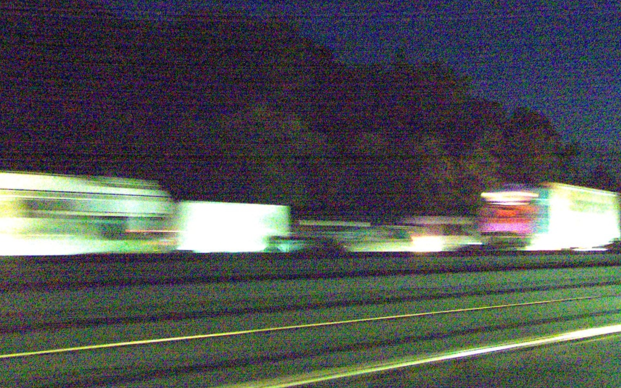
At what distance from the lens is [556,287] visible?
16.2ft

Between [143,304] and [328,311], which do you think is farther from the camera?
[328,311]

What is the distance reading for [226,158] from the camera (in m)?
57.3

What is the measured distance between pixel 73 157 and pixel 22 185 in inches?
2025

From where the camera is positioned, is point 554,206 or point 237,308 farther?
point 554,206

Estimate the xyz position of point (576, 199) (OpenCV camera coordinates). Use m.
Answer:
(14.16, 0.29, 26.28)

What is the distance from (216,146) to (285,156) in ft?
34.4

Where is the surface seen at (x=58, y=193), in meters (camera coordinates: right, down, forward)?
(-8.42, -0.01, 15.88)

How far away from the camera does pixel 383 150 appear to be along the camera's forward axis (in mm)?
76493

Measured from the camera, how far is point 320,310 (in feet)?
10.7

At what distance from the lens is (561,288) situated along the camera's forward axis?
4998 mm

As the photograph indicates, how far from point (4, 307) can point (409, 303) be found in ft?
8.92

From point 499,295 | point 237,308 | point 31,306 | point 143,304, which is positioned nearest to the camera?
point 31,306

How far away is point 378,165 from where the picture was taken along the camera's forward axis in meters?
72.4

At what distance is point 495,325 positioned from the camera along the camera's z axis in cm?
446

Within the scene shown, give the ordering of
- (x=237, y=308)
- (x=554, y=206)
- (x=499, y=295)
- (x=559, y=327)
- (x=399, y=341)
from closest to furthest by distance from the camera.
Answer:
1. (x=237, y=308)
2. (x=399, y=341)
3. (x=499, y=295)
4. (x=559, y=327)
5. (x=554, y=206)

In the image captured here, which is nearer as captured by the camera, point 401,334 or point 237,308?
point 237,308

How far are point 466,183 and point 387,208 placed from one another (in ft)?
43.7

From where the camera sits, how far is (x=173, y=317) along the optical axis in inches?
108

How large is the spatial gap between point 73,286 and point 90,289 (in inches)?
6.7

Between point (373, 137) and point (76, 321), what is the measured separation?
7287cm

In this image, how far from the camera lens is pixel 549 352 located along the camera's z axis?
5.43 metres

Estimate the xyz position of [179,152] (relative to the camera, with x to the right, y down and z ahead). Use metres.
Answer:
(-15.18, -4.61, 55.64)
